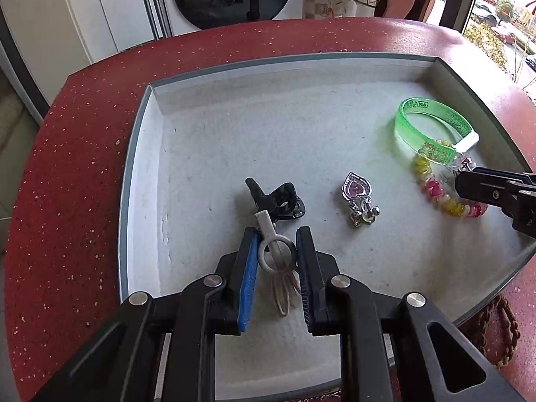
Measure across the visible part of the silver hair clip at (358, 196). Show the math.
True span: about 3.3 cm
Edge pixels: (350, 172), (368, 224)
Span in the image = sqrt((368 - 350)^2 + (224 - 172)^2) = 55 px
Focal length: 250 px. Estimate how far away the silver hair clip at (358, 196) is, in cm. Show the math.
Depth = focal length * true span / span in the image = 250 * 3.3 / 55 = 15.0 cm
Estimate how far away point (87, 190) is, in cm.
15.5
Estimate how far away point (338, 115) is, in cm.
18.8
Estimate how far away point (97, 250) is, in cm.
12.9
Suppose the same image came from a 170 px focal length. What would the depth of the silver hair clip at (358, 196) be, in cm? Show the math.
Depth = focal length * true span / span in the image = 170 * 3.3 / 55 = 10.2 cm
